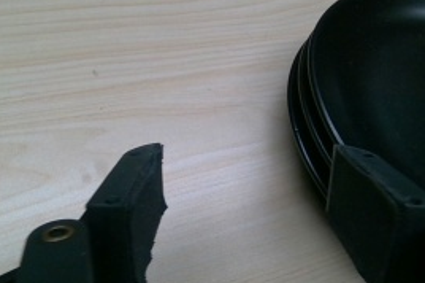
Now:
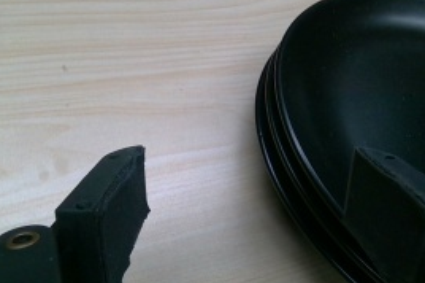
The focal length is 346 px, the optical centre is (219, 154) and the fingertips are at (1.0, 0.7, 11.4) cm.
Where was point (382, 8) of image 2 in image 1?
[404, 1]
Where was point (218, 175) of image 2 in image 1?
[253, 171]
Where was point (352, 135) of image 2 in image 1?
[384, 128]
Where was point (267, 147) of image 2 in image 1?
[303, 141]
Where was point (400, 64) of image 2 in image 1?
[423, 56]
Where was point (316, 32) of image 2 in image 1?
[342, 27]
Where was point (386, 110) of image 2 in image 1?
[414, 102]
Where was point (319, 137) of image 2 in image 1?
[354, 130]
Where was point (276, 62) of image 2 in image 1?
[309, 57]
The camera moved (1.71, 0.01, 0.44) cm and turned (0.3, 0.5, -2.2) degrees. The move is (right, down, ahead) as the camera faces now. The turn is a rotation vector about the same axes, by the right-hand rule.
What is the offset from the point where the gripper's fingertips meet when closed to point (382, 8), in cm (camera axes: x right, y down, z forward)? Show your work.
Match in image 1: (404, 1)
Lens distortion: small
Without the rotation = (404, 1) rotated by (-0.3, -0.5, 2.2) degrees = (405, 11)
Shift in x = 405 − 382 = 23 px
Pixels from centre = 405 − 219 = 186 px
Depth = (focal length × move right − pixels from centre × move ahead) ÷ shift = (346 × 1.71 − 186 × 0.44) ÷ 23 = (591.66 − 81.84) ÷ 23 = 509.82 ÷ 23 = 22.2 cm
Right of the camera = (x − centre x) × depth ÷ focal length = (382 − 219) × 22.2 ÷ 346 = 10.5 cm
Down from the camera = (y − centre y) × depth ÷ focal length = (8 − 154) × 22.2 ÷ 346 = -9.4 cm
From the fingertips = (right, down, depth) − fingertips = (10.5, -9.4, 22.2) − (1.0, 0.7, 11.4) = (9.5, -10.1, 10.8) cm
Is that point where the fingertips would close? no
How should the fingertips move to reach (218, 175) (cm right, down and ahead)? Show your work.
Match in image 1: (253, 171)
Lens distortion: small
Without the rotation = (253, 171) rotated by (-0.3, -0.5, 2.2) degrees = (249, 174)
Shift in x = 249 − 218 = 31 px
Pixels from centre = 249 − 219 = 30 px
Depth = (focal length × move right − pixels from centre × move ahead) ÷ shift = (346 × 1.71 − 30 × 0.44) ÷ 31 = (591.66 − 13.2) ÷ 31 = 578.46 ÷ 31 = 18.7 cm
Right of the camera = (x − centre x) × depth ÷ focal length = (218 − 219) × 18.7 ÷ 346 = -0.1 cm
Down from the camera = (y − centre y) × depth ÷ focal length = (175 − 154) × 18.7 ÷ 346 = 1.1 cm
From the fingertips = (right, down, depth) − fingertips = (-0.1, 1.1, 18.7) − (1.0, 0.7, 11.4) = (-1.1, 0.4, 7.3) cm
Is that point where the fingertips would close? no
